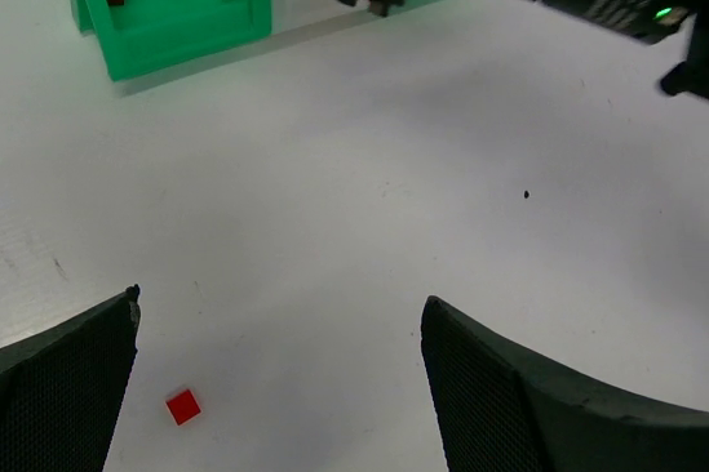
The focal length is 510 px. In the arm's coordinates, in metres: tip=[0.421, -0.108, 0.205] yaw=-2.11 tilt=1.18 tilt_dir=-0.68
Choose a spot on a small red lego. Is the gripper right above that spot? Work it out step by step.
Small red lego: pixel (184, 406)
Where the gripper would land: (195, 346)
Error right in the picture ≈ -0.005 m
Error up in the picture ≈ -0.037 m
Picture right, in the arm's axes = (cos(yaw), sin(yaw)) = (cos(-2.11), sin(-2.11)) = (-0.513, -0.858)
Picture up, in the arm's axes = (-sin(yaw), cos(yaw)) = (0.858, -0.513)
Move = error right × picture right + error up × picture up = -0.005 × (-0.513, -0.858) + (-0.037) × (0.858, -0.513) = (-0.029, 0.023) m
Goal = tip + move = (0.421, -0.108) + (-0.029, 0.023) = (0.392, -0.085) m
Distance to move = √((-0.029)² + 0.023²) = 0.037 m
Lined up (within 0.02 m)? 0.037 ≥ 0.02, so no
